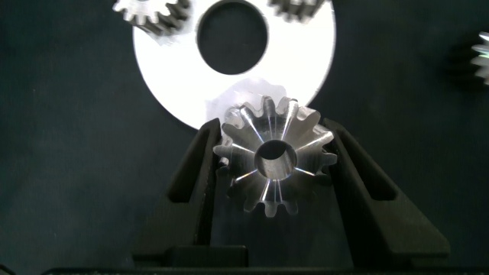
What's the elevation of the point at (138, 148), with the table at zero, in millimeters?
0
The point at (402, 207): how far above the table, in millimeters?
110
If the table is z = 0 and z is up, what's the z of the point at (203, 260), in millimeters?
128
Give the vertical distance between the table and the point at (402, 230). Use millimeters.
117
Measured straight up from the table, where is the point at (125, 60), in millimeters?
0
